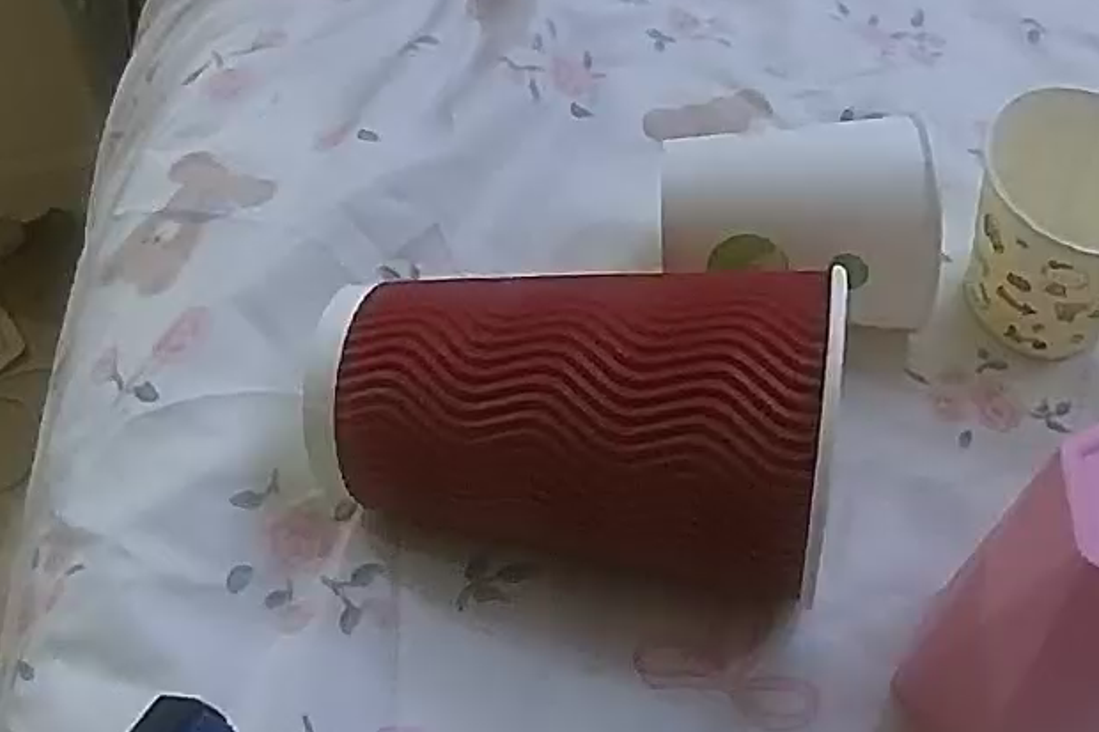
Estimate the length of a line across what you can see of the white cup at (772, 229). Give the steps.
Real size ≈ 8.3 cm
Edge pixels: (659, 233), (946, 223)
Size in the image = √((946 - 659)² + (233 - 223)²) = 287 px
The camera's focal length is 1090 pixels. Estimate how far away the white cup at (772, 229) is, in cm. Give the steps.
Depth = focal length × real size / size in the image = 1090 × 8.3 / 287 = 31.5 cm
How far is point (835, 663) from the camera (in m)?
0.279
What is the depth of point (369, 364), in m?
0.253
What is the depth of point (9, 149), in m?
0.782
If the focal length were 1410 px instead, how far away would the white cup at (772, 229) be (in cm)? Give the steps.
Depth = focal length × real size / size in the image = 1410 × 8.3 / 287 = 40.8 cm
